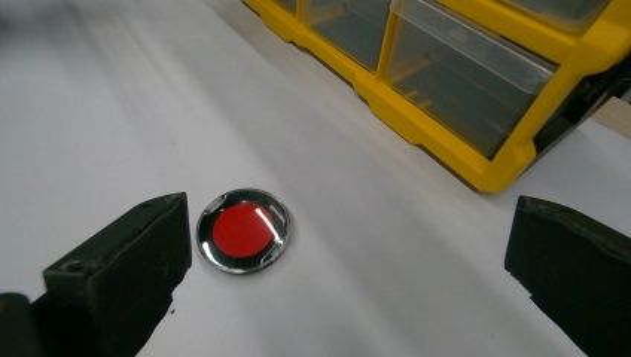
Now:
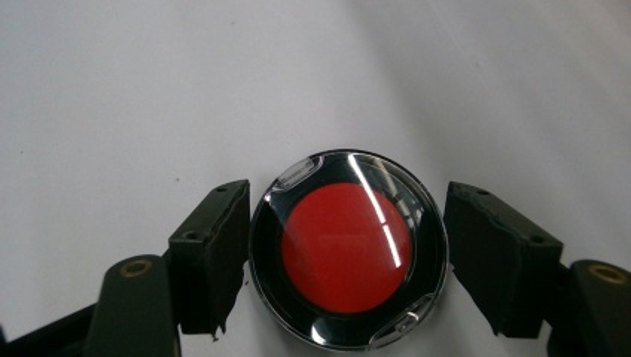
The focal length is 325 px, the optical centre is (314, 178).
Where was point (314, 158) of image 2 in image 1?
[222, 196]
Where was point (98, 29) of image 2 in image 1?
[93, 159]
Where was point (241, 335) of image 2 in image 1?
[198, 284]
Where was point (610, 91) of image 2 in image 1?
[358, 144]
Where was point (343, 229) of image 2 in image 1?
[240, 221]
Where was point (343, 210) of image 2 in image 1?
[239, 213]
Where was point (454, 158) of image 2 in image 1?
[292, 184]
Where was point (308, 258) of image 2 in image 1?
[226, 236]
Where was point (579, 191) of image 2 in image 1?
[349, 186]
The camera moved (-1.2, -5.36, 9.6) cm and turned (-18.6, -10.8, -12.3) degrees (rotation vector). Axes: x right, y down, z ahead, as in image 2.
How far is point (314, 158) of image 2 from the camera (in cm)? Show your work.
In image 1: (222, 196)
Lens distortion: small
With the camera's turn undone = (222, 196) rotated by (18.6, 10.8, 12.3) degrees = (293, 76)
Shift in y = 76 - 158 = -82 px
Pixels from centre = 76 - 178 = -102 px
Depth = (focal length * move down - pixels from centre * move ahead) / shift = (325 * (-5.36) - (-102) * 9.6) / (-82) = (-1742 - (-979.2)) / (-82) = -762.8 / (-82) = 9.3 cm
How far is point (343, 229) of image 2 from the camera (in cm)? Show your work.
In image 1: (240, 221)
Lens distortion: small
With the camera's turn undone = (240, 221) rotated by (18.6, 10.8, 12.3) degrees = (306, 105)
Shift in y = 105 - 229 = -124 px
Pixels from centre = 105 - 178 = -73 px
Depth = (focal length * move down - pixels from centre * move ahead) / shift = (325 * (-5.36) - (-73) * 9.6) / (-124) = (-1742 - (-700.8)) / (-124) = -1041.2 / (-124) = 8.4 cm
